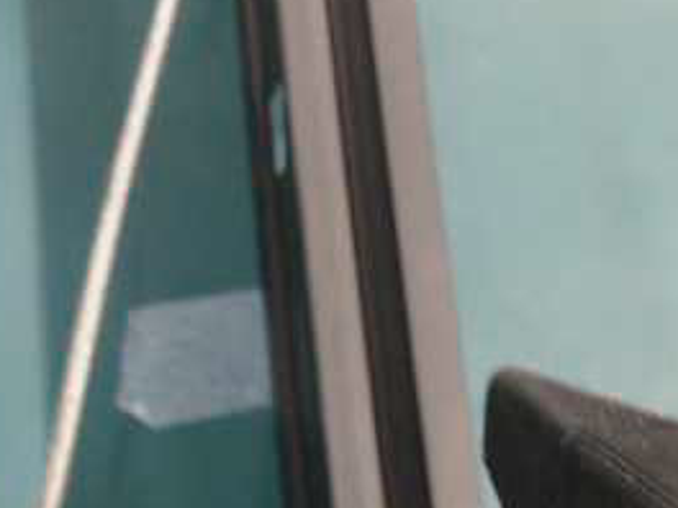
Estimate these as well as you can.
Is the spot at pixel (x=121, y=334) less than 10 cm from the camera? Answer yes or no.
No.
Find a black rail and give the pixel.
(x=350, y=378)
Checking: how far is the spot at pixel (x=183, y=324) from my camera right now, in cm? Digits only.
23.0
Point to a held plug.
No held plug visible.
